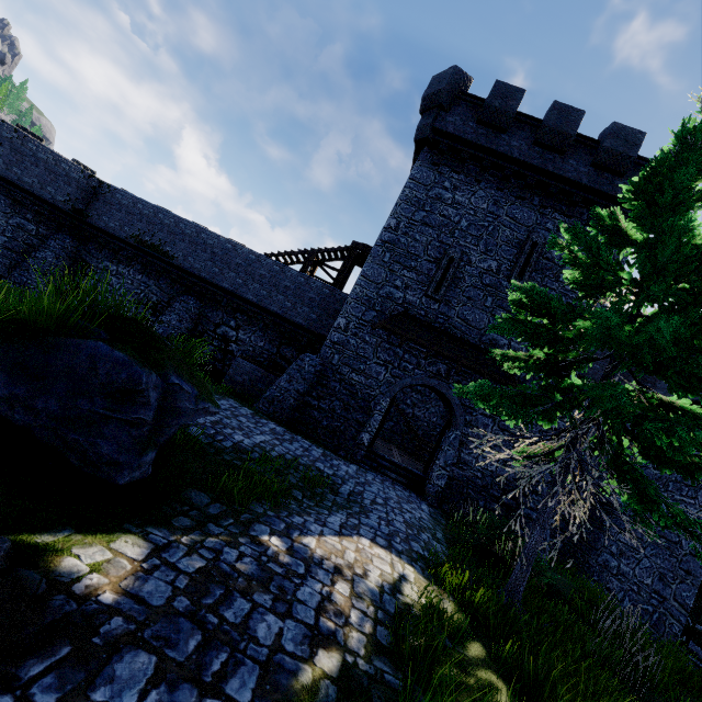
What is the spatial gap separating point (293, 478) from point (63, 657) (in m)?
6.52

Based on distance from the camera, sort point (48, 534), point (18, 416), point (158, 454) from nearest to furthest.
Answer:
point (48, 534) → point (18, 416) → point (158, 454)

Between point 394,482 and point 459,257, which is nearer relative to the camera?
point 394,482

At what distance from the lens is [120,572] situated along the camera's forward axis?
308 centimetres

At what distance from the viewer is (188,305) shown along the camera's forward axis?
18656mm

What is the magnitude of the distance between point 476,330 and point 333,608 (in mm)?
12382

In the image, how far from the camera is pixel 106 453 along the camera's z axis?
389 centimetres

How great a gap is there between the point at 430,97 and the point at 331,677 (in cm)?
1924

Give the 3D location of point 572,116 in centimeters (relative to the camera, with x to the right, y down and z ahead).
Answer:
(906, -960, 1439)

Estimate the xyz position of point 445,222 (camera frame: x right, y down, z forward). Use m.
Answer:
(4.12, -5.60, 15.25)

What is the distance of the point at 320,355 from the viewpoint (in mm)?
14984

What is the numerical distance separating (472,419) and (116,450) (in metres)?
12.7

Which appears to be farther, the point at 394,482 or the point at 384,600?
the point at 394,482

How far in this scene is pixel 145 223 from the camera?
19750mm

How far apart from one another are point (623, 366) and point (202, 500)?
23.0 ft

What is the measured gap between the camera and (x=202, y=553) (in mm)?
3877

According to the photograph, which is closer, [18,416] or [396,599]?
[18,416]

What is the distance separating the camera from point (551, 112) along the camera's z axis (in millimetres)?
14484

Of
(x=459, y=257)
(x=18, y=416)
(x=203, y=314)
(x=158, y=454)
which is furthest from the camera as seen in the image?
(x=203, y=314)

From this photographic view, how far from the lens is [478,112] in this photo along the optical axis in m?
15.3

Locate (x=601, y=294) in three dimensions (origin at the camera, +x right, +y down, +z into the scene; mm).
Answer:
(5375, -1211, 7527)

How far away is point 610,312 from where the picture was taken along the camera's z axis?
196 inches

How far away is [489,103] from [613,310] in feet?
46.1
